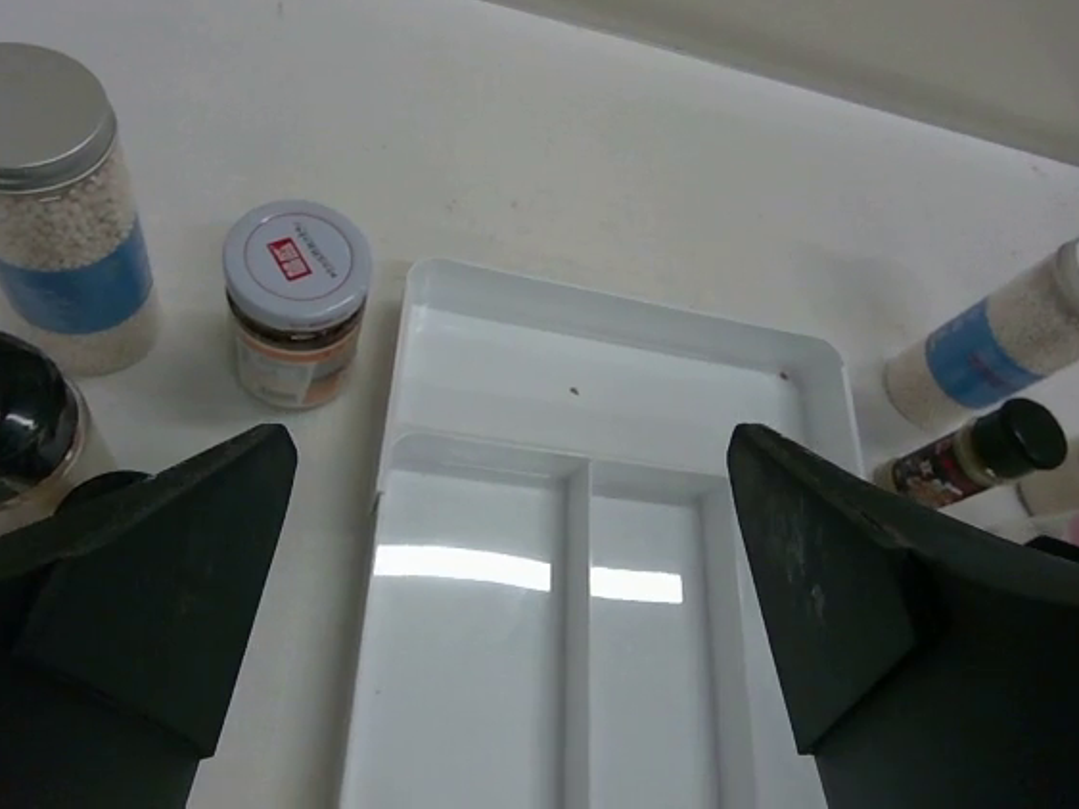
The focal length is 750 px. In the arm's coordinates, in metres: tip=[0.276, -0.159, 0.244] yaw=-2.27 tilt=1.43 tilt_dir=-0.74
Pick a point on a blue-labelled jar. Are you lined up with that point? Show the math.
Blue-labelled jar: at (29, 161)
Spot straight below the gripper: (368, 636)
Gap right in the image: about -0.140 m
Gap up in the image: about 0.117 m
Image right, in the arm's axes = (cos(yaw), sin(yaw)) = (cos(-2.27), sin(-2.27)) = (-0.644, -0.765)
Image up, in the arm's axes = (-sin(yaw), cos(yaw)) = (0.765, -0.644)
Move = gap right * image right + gap up * image up = -0.140 * (-0.644, -0.765) + 0.117 * (0.765, -0.644) = (0.180, 0.032) m
Target = tip + move = (0.276, -0.159) + (0.180, 0.032) = (0.456, -0.127) m
Length of the move = sqrt(0.180^2 + 0.032^2) = 0.183 m
Lined up (within 0.02 m)? 0.183 >= 0.02, so no
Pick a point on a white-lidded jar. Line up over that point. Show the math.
White-lidded jar: at (298, 257)
Spot straight below the gripper: (368, 636)
Gap right in the image: about -0.055 m
Gap up in the image: about 0.137 m
Image right, in the arm's axes = (cos(yaw), sin(yaw)) = (cos(-2.27), sin(-2.27)) = (-0.644, -0.765)
Image up, in the arm's axes = (-sin(yaw), cos(yaw)) = (0.765, -0.644)
Move = gap right * image right + gap up * image up = -0.055 * (-0.644, -0.765) + 0.137 * (0.765, -0.644) = (0.140, -0.046) m
Target = tip + move = (0.276, -0.159) + (0.140, -0.046) = (0.416, -0.205) m
Length of the move = sqrt(0.140^2 + (-0.046)^2) = 0.147 m
Lined up to begin with (within 0.02 m)? 0.147 >= 0.02, so no
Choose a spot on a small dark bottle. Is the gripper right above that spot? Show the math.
Small dark bottle: at (1016, 439)
Spot straight below the gripper: (368, 636)
Gap right in the image: about 0.309 m
Gap up in the image: about 0.099 m
Image right, in the arm's axes = (cos(yaw), sin(yaw)) = (cos(-2.27), sin(-2.27)) = (-0.644, -0.765)
Image up, in the arm's axes = (-sin(yaw), cos(yaw)) = (0.765, -0.644)
Move = gap right * image right + gap up * image up = 0.309 * (-0.644, -0.765) + 0.099 * (0.765, -0.644) = (-0.123, -0.300) m
Target = tip + move = (0.276, -0.159) + (-0.123, -0.300) = (0.153, -0.459) m
Length of the move = sqrt((-0.123)^2 + (-0.300)^2) = 0.324 m
Lined up (within 0.02 m)? 0.324 >= 0.02, so no
